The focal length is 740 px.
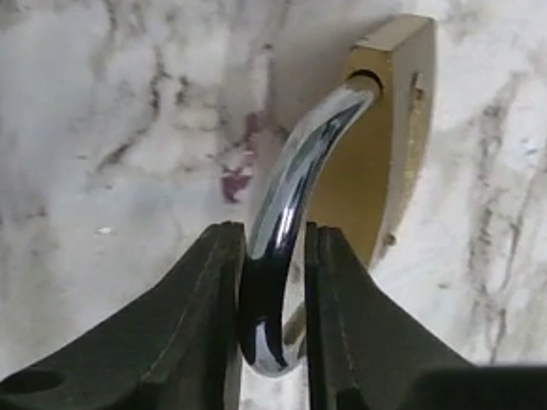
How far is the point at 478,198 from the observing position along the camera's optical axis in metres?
0.254

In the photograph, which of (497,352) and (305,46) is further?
(497,352)

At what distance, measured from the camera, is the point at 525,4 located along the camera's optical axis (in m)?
0.224

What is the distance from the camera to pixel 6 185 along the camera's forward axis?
0.522ft

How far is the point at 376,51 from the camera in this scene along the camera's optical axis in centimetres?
16.9

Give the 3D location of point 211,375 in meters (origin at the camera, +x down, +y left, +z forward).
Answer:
(0.021, 0.008, 0.095)

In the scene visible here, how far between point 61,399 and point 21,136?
0.327 feet

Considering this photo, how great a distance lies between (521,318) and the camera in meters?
0.308

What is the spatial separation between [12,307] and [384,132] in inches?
3.79

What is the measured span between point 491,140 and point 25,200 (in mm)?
153

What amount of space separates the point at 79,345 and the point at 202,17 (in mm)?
98

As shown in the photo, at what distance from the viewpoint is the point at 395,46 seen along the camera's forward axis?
17.1 centimetres

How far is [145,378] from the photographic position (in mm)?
74

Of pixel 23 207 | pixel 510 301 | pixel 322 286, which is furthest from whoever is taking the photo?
pixel 510 301

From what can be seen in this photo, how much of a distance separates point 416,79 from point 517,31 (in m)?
0.061

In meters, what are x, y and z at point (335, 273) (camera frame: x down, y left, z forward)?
(0.010, -0.009, 0.111)

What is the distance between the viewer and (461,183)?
24.5 centimetres

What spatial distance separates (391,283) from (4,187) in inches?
5.28

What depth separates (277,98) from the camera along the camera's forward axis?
188 mm

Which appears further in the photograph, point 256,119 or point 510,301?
point 510,301

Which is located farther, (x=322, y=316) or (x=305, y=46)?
(x=305, y=46)

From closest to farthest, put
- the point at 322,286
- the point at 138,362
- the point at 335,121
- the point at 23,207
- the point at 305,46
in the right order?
the point at 138,362
the point at 322,286
the point at 335,121
the point at 23,207
the point at 305,46

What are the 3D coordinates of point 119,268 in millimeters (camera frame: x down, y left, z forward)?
(15, 38, 185)
